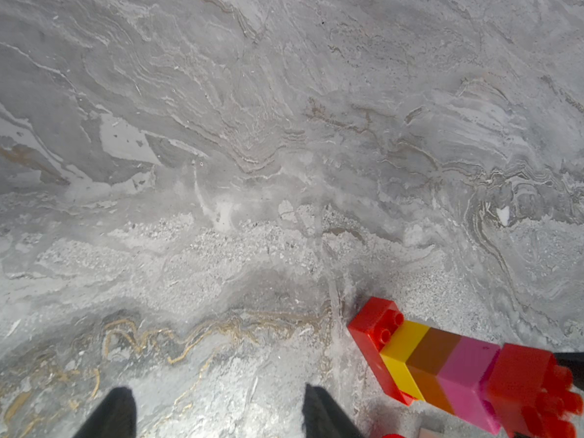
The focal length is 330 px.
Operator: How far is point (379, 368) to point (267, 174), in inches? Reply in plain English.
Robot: A straight line from point (379, 368) to point (267, 174) would be 5.8in long.
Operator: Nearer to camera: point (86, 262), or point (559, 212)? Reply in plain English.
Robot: When point (86, 262) and point (559, 212) are compared by distance to the camera, the closer is point (86, 262).
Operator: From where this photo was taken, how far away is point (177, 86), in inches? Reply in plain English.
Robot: Seen from the camera, point (177, 86) lies at a depth of 7.1in.
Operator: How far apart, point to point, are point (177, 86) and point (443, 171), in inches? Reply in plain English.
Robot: Point (177, 86) and point (443, 171) are 9.4in apart.
